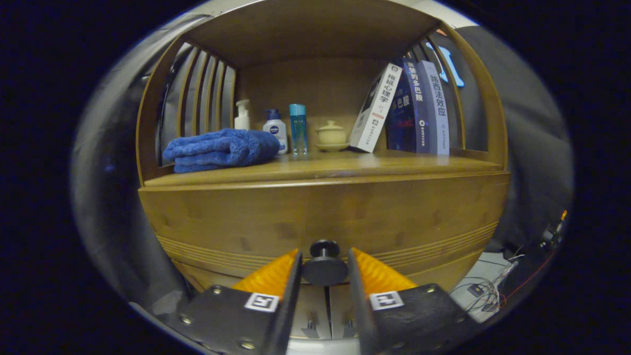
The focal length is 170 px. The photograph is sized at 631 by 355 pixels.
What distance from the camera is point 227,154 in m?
0.21

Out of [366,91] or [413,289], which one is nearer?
[413,289]

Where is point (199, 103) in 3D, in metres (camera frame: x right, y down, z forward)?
(-0.267, -0.197, 0.289)

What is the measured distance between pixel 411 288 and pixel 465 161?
8.86 inches

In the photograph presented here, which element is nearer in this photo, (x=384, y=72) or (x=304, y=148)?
(x=384, y=72)

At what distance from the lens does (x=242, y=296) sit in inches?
2.36

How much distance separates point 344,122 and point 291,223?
421 millimetres

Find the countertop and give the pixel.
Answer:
[327, 166]

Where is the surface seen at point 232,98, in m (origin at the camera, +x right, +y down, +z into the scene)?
(-0.266, -0.287, 0.443)

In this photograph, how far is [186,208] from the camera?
146mm

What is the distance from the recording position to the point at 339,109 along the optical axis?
0.47 metres

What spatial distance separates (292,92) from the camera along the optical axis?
1.524ft

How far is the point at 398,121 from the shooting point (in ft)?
1.22

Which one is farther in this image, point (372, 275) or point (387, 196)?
point (387, 196)

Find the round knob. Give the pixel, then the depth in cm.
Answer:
(325, 264), 11.3 cm

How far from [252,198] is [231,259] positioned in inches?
3.65

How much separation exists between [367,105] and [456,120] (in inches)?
8.34

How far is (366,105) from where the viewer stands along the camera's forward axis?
0.39 metres

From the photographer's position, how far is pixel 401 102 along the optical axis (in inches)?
13.03
